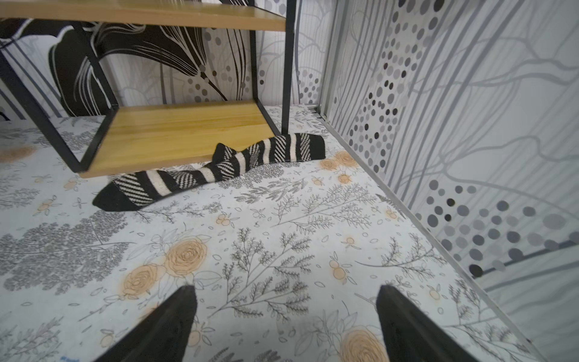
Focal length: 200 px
> Guess how far the striped sock located at <213, 173> is from the lens.
roughly 27.0 centimetres
> Guess how far the spot at <523, 270> is from the lens.
roughly 22.2 centimetres
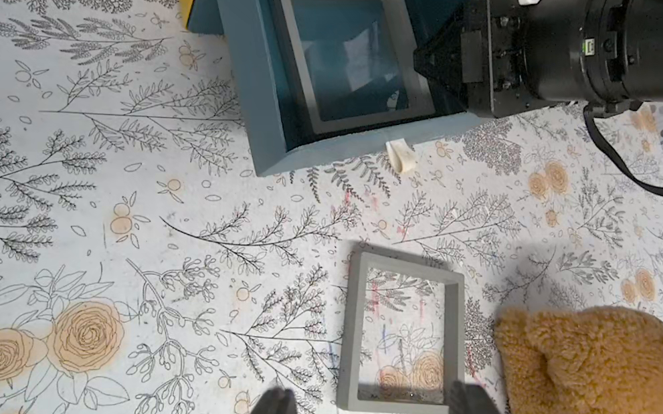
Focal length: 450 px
> Guess how far the spot at <45, 154> is from the lens.
roughly 31.1 centimetres
> Guess how far the grey box located at <402, 336> is from the lens.
roughly 39.6 centimetres
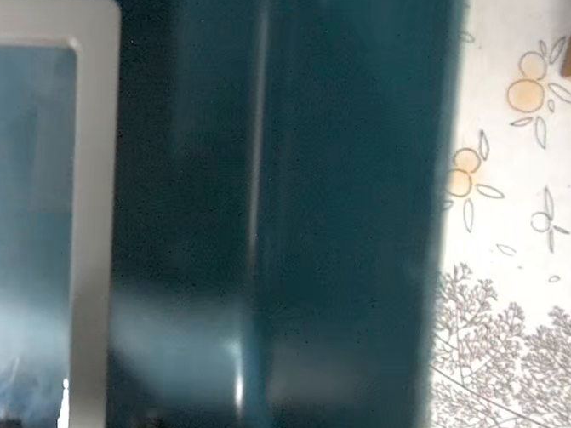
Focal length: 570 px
> Guess how far the spot at <167, 244> is from the lens.
roughly 12.8 centimetres
> Guess how far the spot at <386, 152> is from the lens.
roughly 8.4 centimetres
